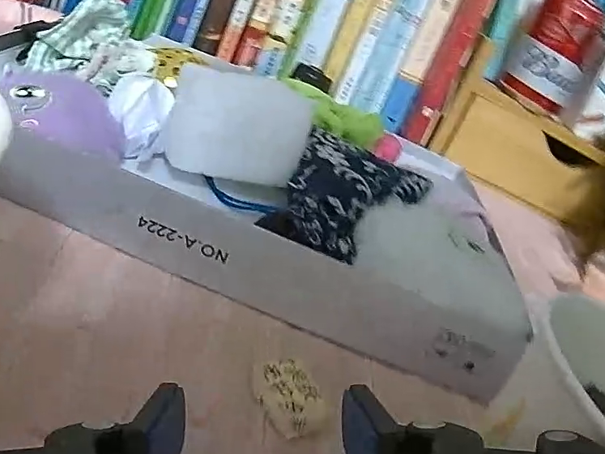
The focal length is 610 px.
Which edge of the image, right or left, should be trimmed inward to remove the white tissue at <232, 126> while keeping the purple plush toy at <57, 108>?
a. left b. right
b

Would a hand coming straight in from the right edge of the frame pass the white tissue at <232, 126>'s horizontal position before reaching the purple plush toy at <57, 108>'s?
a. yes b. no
a

